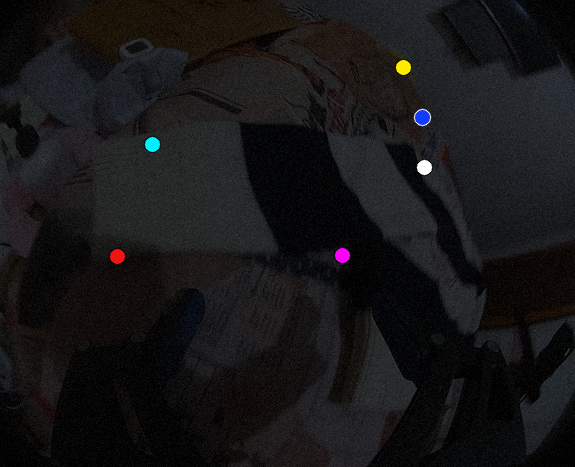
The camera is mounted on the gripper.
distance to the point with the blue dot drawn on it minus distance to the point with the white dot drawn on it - 20.5 centimeters
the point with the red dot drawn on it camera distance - 9.1 centimeters
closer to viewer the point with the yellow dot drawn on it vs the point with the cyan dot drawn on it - the point with the cyan dot drawn on it
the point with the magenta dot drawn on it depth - 16.7 centimeters
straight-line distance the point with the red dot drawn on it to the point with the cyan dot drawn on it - 7.3 centimeters
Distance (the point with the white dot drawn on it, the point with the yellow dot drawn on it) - 117.2 centimeters
